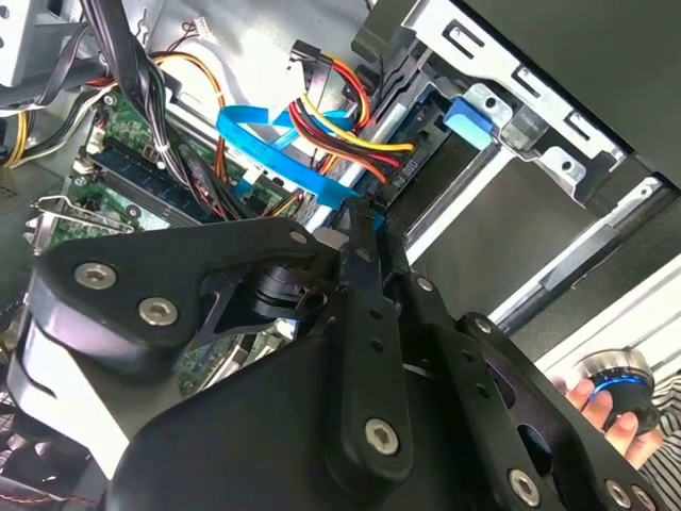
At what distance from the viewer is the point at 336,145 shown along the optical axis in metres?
0.152

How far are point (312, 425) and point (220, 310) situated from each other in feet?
0.131

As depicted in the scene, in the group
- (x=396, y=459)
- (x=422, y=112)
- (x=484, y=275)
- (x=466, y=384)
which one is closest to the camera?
(x=396, y=459)

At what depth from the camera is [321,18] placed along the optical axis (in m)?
0.268

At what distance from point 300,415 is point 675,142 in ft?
0.441

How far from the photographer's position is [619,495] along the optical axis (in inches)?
3.02

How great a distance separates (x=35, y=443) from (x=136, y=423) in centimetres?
33.2

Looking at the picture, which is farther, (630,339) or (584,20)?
(630,339)

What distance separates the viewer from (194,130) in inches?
12.00

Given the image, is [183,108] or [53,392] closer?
[53,392]

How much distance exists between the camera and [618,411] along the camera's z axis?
14.01 inches

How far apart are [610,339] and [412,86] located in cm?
34.5

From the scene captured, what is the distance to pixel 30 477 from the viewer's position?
0.290 m

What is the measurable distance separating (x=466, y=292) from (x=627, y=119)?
0.421 ft

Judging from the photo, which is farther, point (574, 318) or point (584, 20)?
point (574, 318)

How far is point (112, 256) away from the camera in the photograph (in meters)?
0.075

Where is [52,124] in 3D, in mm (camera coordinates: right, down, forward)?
(-210, -95, 306)

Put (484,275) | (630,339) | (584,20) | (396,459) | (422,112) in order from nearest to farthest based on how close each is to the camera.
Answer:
(396,459)
(584,20)
(422,112)
(484,275)
(630,339)

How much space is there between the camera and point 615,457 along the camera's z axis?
86 millimetres

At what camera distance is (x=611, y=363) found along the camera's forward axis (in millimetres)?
385

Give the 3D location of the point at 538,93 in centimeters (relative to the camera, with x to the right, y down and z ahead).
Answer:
(6.0, -4.8, 12.5)

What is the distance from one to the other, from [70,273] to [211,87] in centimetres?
25.4

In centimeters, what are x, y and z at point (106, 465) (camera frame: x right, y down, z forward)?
(-3.5, 3.2, 6.4)
